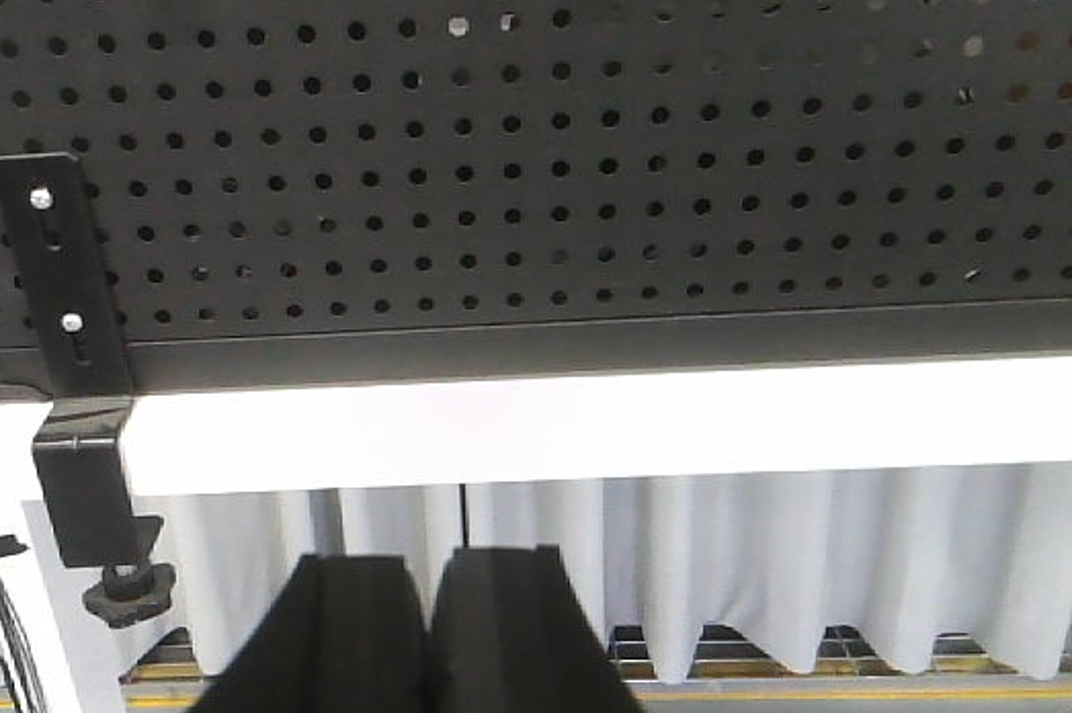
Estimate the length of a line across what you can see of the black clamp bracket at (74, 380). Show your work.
True size ≈ 18.2 cm
Endpoints: (27, 156), (126, 623)
Size in pixels = √((126 - 27)² + (623 - 156)²) = 477 px
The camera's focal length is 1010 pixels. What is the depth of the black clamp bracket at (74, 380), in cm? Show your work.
Depth = focal length × true size / size in pixels = 1010 × 18.2 / 477 = 38.5 cm
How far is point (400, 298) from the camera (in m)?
0.363
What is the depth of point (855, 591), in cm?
135.8
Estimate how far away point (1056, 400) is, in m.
0.360
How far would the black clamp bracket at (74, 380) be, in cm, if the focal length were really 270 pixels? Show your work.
Depth = focal length × true size / size in pixels = 270 × 18.2 / 477 = 10.3 cm
